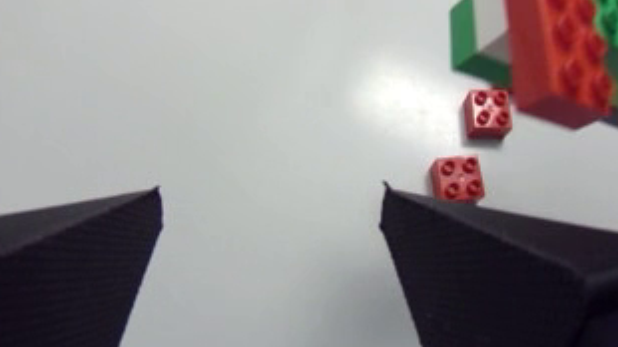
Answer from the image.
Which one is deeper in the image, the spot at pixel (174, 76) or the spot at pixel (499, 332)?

The spot at pixel (174, 76) is the farther one.

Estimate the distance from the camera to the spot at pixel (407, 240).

Maybe 109 mm.

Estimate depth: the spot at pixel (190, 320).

288 mm, roughly.

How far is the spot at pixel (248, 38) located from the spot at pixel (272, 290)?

Roughly 200 mm.

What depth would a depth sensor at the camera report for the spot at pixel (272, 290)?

The spot at pixel (272, 290) sits about 295 mm away.

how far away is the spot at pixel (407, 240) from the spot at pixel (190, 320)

Roughly 222 mm in a straight line.

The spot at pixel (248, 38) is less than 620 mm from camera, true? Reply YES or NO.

YES.

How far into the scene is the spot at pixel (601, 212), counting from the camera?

Maybe 303 mm.

